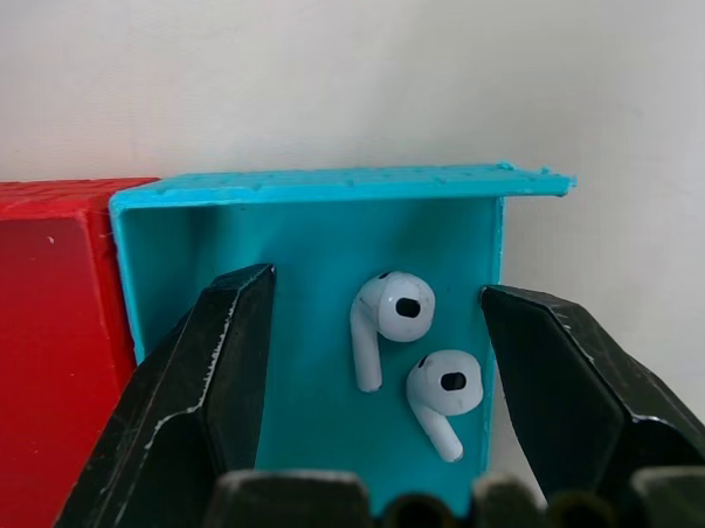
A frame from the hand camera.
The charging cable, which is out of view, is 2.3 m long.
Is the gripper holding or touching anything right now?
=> Its black jaws are open around the blue bin and seem close to its sides, but nothing is clearly gripped between them.
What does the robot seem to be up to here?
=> It seems to be picking up or placing small white wireless earphones in a bin.
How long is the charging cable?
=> 2.3 m
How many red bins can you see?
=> Just one
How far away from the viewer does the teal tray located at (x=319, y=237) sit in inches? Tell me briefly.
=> Approximately 4.3 inches.
